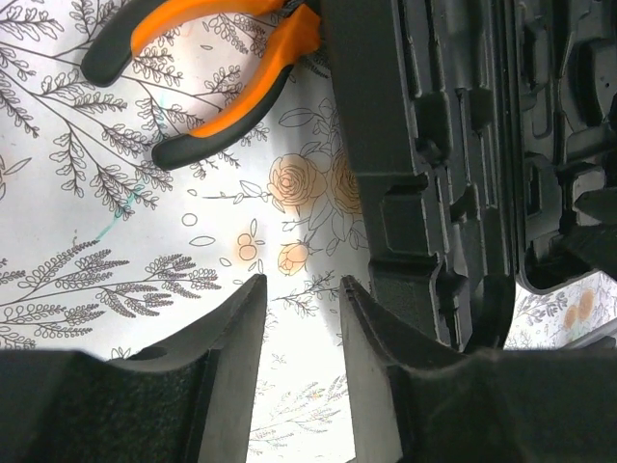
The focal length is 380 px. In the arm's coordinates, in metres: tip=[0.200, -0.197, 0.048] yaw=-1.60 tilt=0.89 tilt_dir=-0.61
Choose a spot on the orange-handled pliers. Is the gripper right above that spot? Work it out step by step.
Orange-handled pliers: pixel (142, 19)
Where the gripper would land: (255, 263)
Offset right in the image ≈ -0.050 m
Offset up in the image ≈ 0.094 m
Image right, in the arm's axes = (cos(yaw), sin(yaw)) = (cos(-1.60), sin(-1.60)) = (-0.029, -1.000)
Image up, in the arm's axes = (-sin(yaw), cos(yaw)) = (1.000, -0.029)
Move = offset right * image right + offset up * image up = -0.050 * (-0.029, -1.000) + 0.094 * (1.000, -0.029) = (0.095, 0.047) m
Target = tip + move = (0.200, -0.197) + (0.095, 0.047) = (0.295, -0.150) m
Length of the move = sqrt(0.095^2 + 0.047^2) = 0.106 m
Lined up (within 0.02 m)? 0.106 >= 0.02, so no
